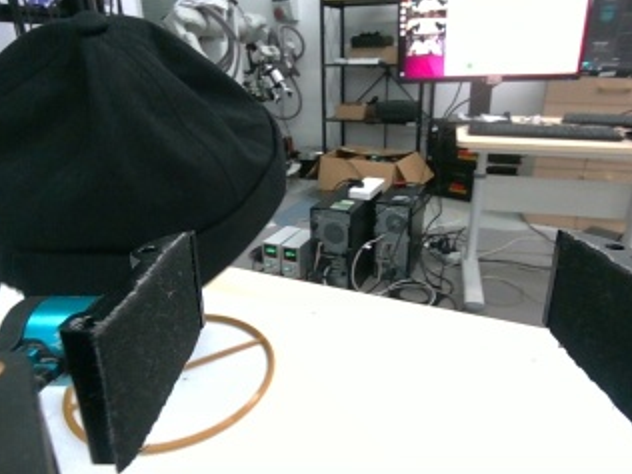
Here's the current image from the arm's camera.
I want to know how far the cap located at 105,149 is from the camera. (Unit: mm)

203 mm

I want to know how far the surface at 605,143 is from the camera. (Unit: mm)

1223 mm

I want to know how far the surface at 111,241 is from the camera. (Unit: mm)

208 mm

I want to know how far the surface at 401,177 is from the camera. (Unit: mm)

2491 mm

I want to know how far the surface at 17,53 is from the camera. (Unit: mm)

230 mm

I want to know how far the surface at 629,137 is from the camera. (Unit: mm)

1252 mm

